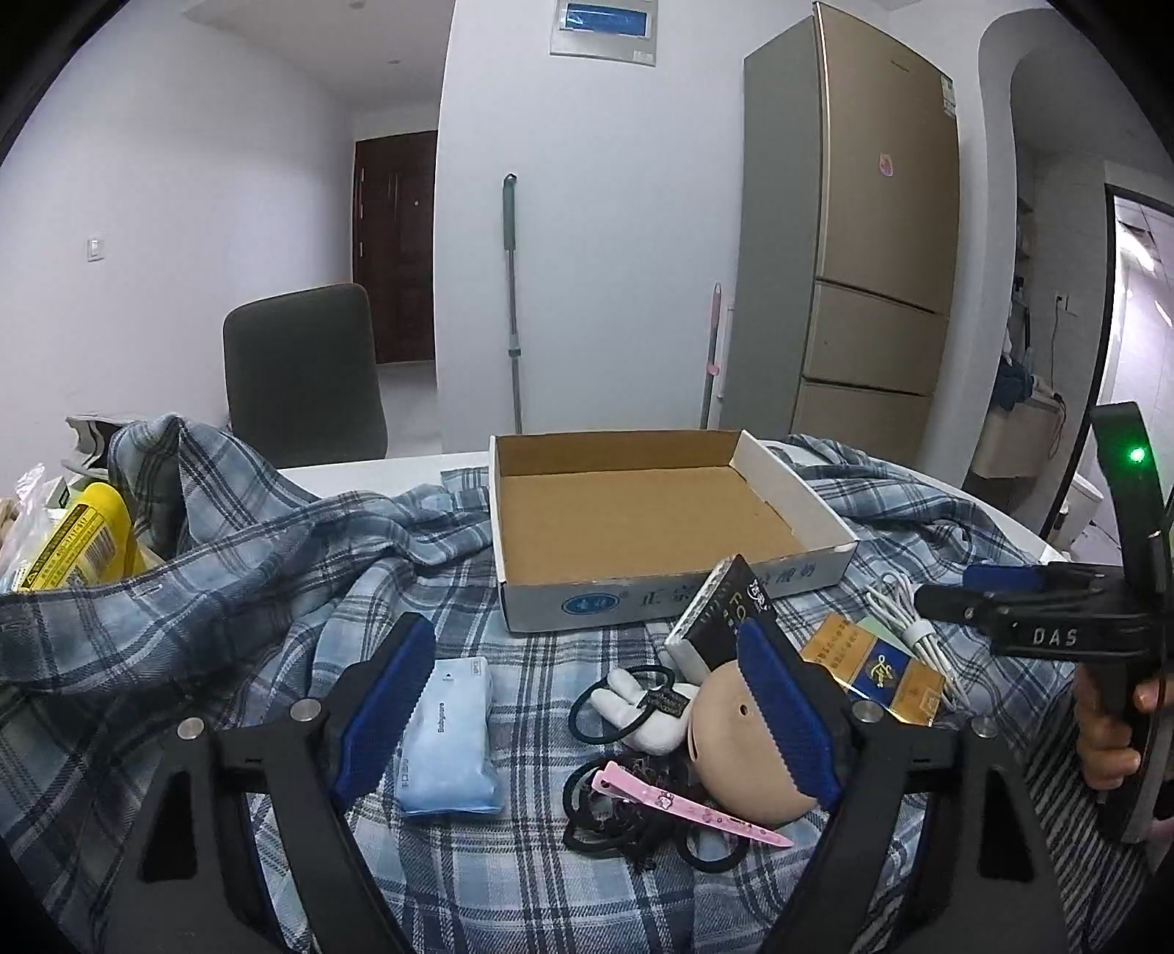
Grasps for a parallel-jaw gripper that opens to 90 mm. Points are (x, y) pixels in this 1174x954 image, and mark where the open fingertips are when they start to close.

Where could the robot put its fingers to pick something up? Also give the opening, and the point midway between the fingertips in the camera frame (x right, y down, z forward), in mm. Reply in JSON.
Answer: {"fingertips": [[582, 825], [657, 745]], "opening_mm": 46, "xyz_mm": [13, 107, 143]}

